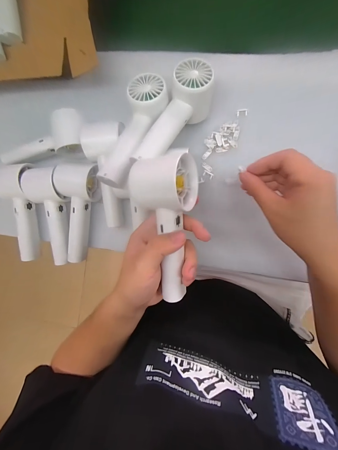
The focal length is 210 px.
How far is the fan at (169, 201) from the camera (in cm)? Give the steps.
Endpoints: (138, 159), (182, 299)
Physical size ≈ 15.7 cm
Size in the image = √((182 − 138)² + (299 − 159)²) = 147 px
Distance from the camera = focal length × physical size ÷ size in the image = 210 × 15.7 ÷ 147 = 22.4 cm
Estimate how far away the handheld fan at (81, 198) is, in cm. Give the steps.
Endpoints: (70, 163), (84, 260)
Physical size ≈ 15.5 cm
Size in the image = √((84 − 70)² + (260 − 163)²) = 98 px
Distance from the camera = focal length × physical size ÷ size in the image = 210 × 15.5 ÷ 98 = 33.2 cm
